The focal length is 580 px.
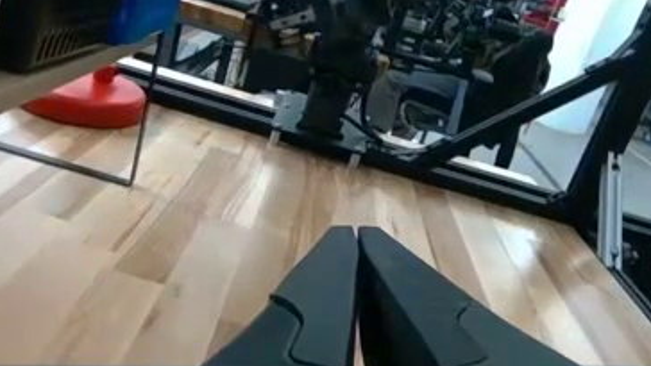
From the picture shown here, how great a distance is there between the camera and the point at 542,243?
0.694m

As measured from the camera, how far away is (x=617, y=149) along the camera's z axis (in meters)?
0.753

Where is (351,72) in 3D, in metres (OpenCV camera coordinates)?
(0.032, -0.138, 0.715)

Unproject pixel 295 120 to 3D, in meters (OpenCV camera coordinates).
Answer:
(-0.040, -0.084, 0.772)

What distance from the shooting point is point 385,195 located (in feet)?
2.270

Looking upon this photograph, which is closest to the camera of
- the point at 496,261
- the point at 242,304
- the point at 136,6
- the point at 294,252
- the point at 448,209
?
the point at 136,6

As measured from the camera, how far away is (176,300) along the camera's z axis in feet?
1.323

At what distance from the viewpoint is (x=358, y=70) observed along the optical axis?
71.1 centimetres

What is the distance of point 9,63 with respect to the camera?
275 mm

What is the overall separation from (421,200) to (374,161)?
9.1 cm

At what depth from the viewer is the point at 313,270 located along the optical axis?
8.5 cm

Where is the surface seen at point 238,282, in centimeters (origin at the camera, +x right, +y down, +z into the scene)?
(-6.6, 7.6, 44.5)

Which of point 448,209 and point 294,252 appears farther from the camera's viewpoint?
point 448,209

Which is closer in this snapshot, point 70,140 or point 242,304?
point 242,304

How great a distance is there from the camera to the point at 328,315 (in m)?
0.071

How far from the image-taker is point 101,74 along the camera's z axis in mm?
686

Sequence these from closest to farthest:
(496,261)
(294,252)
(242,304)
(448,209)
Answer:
(242,304)
(294,252)
(496,261)
(448,209)

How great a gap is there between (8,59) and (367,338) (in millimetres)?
258

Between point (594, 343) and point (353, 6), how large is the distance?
40.3 cm

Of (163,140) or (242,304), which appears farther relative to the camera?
(163,140)

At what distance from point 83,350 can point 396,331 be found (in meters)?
0.308

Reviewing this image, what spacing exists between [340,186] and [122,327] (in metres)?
0.355
